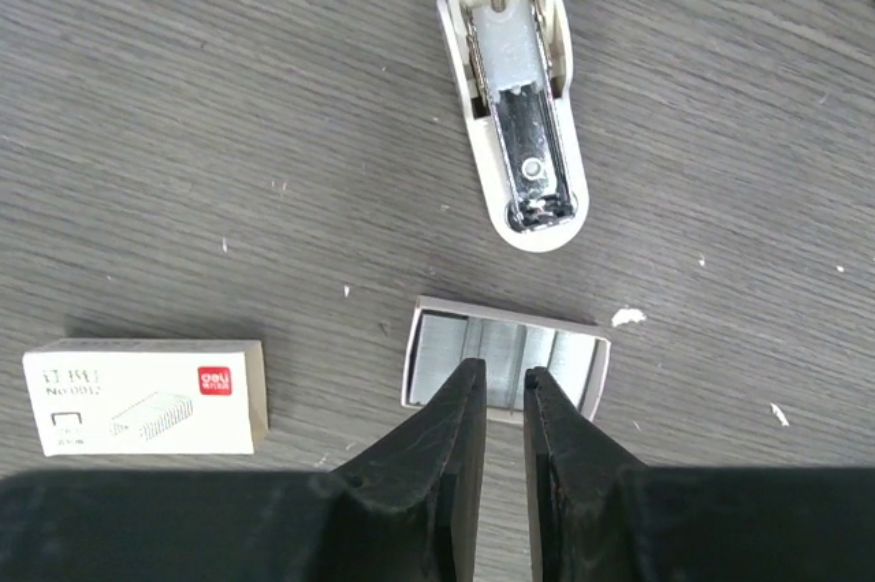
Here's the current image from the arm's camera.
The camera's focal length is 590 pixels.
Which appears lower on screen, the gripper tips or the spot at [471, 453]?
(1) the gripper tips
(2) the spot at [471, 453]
(2)
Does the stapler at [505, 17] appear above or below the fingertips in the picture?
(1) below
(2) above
(2)
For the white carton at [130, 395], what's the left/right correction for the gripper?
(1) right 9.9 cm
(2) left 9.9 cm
(2)
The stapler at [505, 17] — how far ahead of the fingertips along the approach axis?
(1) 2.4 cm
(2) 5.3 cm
(2)
